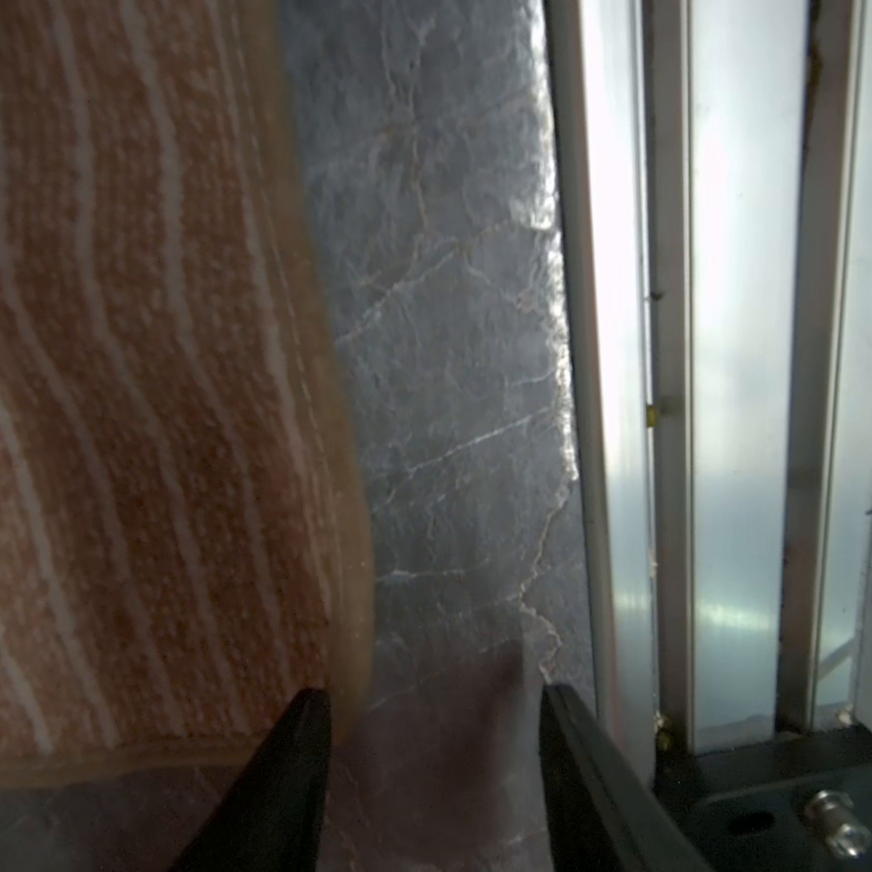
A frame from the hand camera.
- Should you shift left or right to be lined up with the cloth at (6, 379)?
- Left, judging by the image.
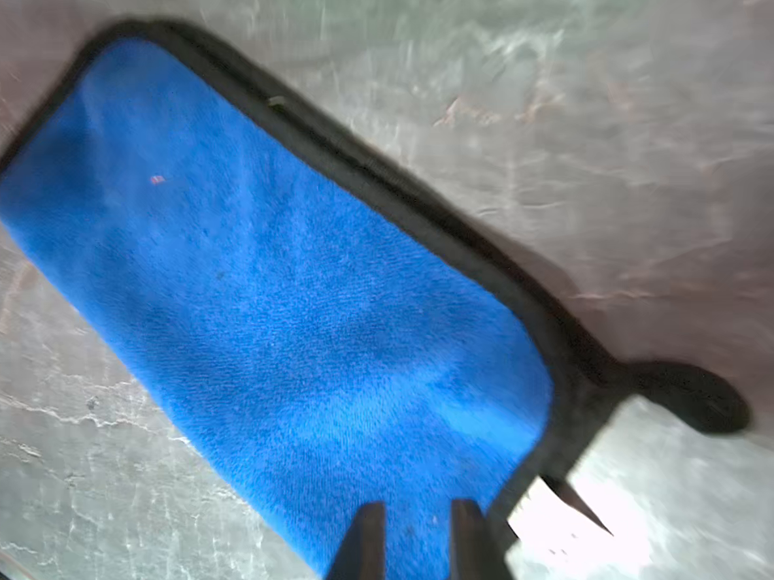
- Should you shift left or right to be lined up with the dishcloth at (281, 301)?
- Left, judging by the image.
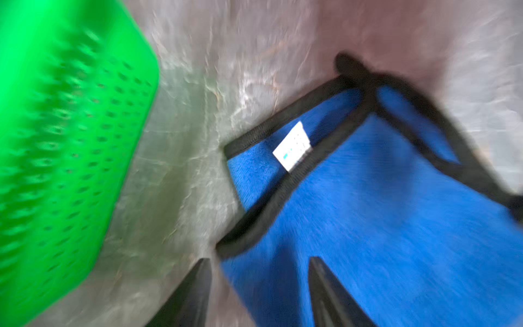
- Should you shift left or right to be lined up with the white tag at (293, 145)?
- Right, judging by the image.
